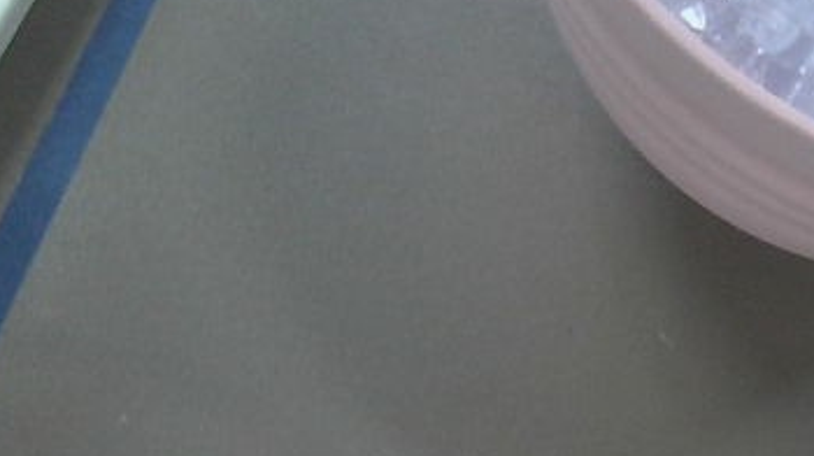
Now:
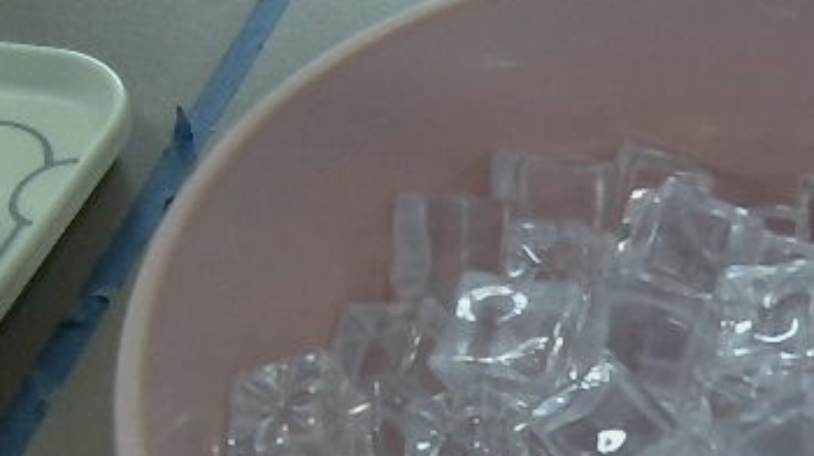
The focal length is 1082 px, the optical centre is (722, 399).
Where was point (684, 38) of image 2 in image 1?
out of view
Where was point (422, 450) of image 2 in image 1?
out of view
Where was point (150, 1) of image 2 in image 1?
out of view
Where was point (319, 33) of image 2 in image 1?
out of view
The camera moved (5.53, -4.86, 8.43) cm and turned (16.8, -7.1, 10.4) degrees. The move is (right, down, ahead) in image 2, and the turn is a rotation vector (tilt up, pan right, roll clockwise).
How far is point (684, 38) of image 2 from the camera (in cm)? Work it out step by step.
Same point in image 1: out of view, so can't triangulate
Depth ≈ 23.8 cm
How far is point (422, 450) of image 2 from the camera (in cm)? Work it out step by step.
Same point in image 1: out of view, so can't triangulate
Depth ≈ 19.1 cm
